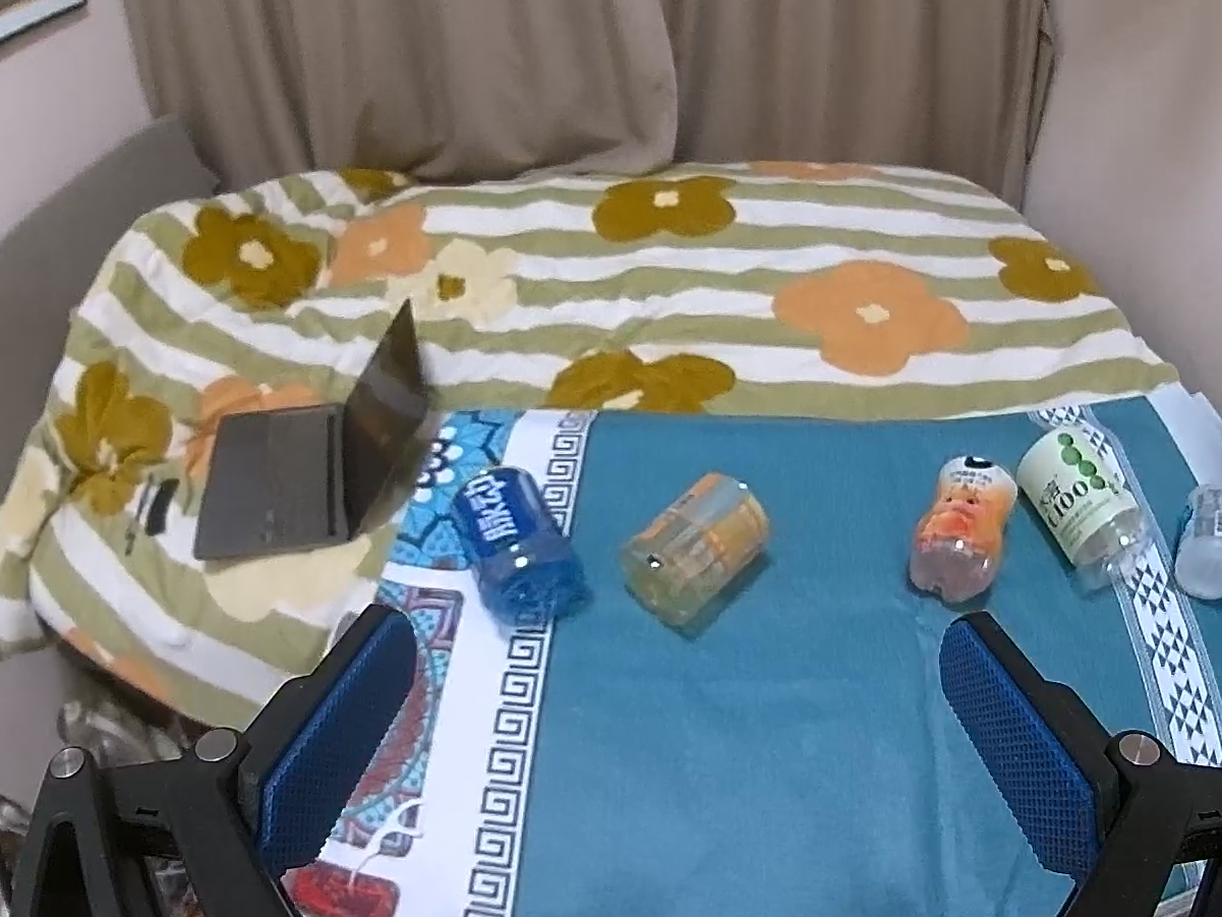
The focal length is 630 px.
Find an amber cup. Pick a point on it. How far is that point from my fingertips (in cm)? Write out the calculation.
Where the fingertips would meet: at (678, 600), depth: about 13.1 cm
Amber cup: at (697, 545), depth: about 35.4 cm
Ahead = object depth - fingertip depth = 35.4 - 13.1 = 22.3 cm
Right of the fingertips: about 1.0 cm
Down from the fingertips: about 2.7 cm
Total distance = sqrt(ahead^2 + right^2 + down^2) = sqrt(22.3^2 + 1.0^2 + 2.7^2) = 22.5 cm
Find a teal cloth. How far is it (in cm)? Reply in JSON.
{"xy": [738, 779], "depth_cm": 31.0}
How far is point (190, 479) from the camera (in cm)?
71.7
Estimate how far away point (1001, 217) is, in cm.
111.8
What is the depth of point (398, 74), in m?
1.196
